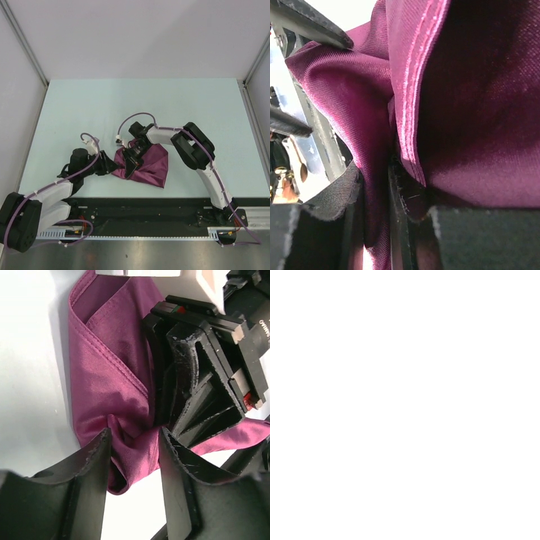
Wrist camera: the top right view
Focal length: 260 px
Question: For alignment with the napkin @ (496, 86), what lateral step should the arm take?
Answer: Approximately 1.6 inches right.

